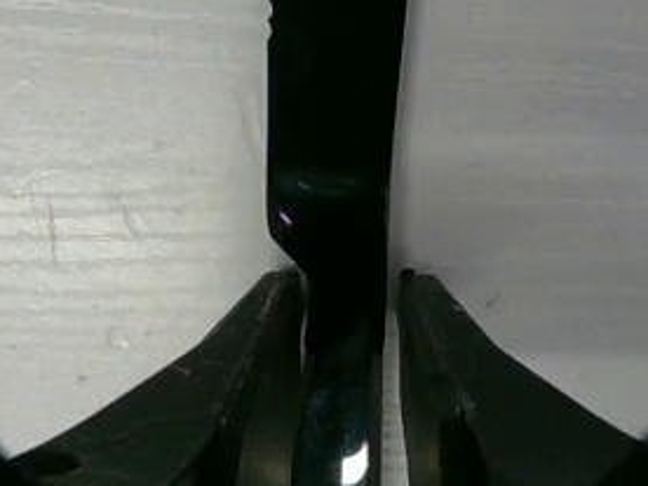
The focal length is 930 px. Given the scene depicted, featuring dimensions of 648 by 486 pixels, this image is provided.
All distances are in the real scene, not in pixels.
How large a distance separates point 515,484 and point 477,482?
0.014 m

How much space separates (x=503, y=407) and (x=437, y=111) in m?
0.059

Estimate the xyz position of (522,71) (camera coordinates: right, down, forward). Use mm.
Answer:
(29, -25, 134)

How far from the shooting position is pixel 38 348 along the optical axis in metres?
0.157

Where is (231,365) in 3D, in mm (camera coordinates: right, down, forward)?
(-10, 14, 106)

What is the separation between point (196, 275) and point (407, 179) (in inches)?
1.48

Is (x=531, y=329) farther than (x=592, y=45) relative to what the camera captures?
Yes

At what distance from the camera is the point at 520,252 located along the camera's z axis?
147mm

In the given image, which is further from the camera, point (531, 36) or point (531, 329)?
point (531, 329)

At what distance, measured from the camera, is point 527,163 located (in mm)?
140

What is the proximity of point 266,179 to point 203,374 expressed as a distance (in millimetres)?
48

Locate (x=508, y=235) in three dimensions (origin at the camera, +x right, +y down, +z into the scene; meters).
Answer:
(0.029, -0.001, 0.145)

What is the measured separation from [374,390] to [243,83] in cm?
5.3

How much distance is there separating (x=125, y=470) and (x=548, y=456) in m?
0.034

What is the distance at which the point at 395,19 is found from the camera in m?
0.130

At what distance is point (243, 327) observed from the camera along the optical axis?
120mm

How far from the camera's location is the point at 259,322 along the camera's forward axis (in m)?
0.117

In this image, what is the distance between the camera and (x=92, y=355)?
15.8 cm

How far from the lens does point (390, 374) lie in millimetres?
154

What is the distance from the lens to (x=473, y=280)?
14.9cm
